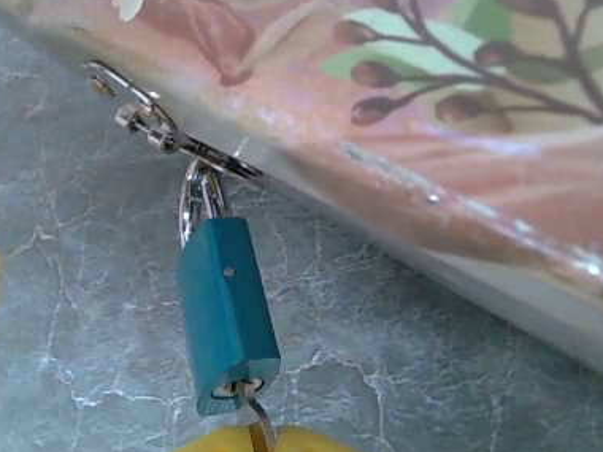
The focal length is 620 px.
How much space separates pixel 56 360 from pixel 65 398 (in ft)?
0.049

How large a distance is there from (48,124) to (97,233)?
0.244ft

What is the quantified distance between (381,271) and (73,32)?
8.6cm

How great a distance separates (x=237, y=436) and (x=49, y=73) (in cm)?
23.3

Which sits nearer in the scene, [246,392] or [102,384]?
[246,392]

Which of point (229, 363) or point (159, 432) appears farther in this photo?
point (159, 432)

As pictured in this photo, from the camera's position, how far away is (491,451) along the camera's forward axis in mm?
120

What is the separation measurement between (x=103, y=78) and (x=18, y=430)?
150 mm

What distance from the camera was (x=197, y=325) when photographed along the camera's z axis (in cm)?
9.4

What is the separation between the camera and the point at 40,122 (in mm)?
259

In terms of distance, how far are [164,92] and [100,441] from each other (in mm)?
131

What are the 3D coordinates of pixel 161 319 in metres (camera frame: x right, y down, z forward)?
(-0.041, 0.027, 0.178)

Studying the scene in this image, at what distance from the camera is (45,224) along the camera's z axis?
229mm

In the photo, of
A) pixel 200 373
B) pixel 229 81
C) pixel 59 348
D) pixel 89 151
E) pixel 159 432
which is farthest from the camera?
pixel 89 151

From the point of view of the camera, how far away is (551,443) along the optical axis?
11.5 centimetres

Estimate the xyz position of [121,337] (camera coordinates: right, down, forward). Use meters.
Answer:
(-0.055, 0.034, 0.185)

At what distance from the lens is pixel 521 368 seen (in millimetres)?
122

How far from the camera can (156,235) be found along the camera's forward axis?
0.634 ft

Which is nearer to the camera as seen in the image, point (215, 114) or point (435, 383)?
point (215, 114)

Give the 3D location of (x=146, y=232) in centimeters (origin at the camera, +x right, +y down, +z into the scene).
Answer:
(-4.9, 0.2, 19.6)

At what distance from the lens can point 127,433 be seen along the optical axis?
0.556ft

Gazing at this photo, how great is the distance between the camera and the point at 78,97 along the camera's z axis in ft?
0.818

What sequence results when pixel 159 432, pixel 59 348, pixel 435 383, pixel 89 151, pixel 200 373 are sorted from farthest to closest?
pixel 89 151 > pixel 59 348 > pixel 159 432 > pixel 435 383 > pixel 200 373
